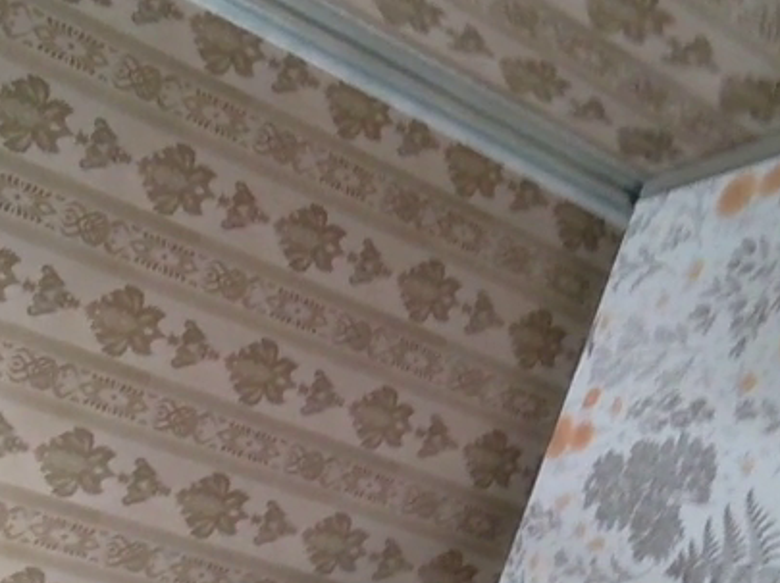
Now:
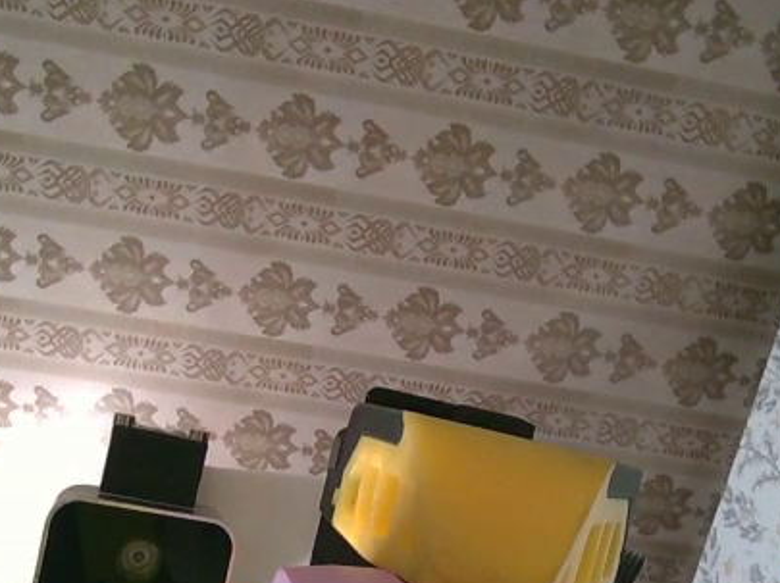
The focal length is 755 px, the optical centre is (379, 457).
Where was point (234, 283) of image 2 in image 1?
[31, 440]
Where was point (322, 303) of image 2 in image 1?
[118, 472]
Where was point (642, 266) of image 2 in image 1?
[407, 482]
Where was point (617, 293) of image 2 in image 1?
[385, 502]
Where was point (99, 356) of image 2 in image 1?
out of view
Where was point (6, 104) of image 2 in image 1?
out of view
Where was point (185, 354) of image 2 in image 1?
out of view
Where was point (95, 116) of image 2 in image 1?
out of view
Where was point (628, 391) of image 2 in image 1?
out of view
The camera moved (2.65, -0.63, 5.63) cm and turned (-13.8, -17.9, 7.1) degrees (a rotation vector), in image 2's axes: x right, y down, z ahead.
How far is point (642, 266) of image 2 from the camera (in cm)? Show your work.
In image 1: (407, 482)
Lens distortion: small
Corrected for the turn = (407, 482) rotated by (13.8, 17.9, -7.1) degrees = (649, 273)
Disparity in x = 649 - 642 = 7 px, too small to triangulate
Depth by eye ≈ 69.0 cm
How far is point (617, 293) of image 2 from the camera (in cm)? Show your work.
In image 1: (385, 502)
Lens distortion: small
Corrected for the turn = (385, 502) rotated by (13.8, 17.9, -7.1) degrees = (626, 298)
Disparity in x = 626 - 617 = 9 px, too small to triangulate
Depth by eye ≈ 69.8 cm
